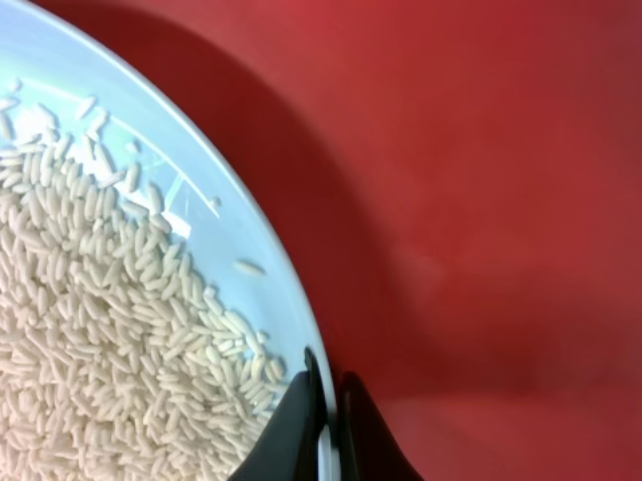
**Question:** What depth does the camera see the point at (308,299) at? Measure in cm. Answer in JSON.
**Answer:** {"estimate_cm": 9.7}

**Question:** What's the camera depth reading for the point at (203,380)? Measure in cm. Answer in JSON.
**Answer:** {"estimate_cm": 10.1}

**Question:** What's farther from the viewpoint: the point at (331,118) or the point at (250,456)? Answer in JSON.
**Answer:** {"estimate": "point at (331,118)"}

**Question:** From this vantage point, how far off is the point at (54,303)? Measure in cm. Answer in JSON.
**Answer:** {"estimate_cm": 10.5}

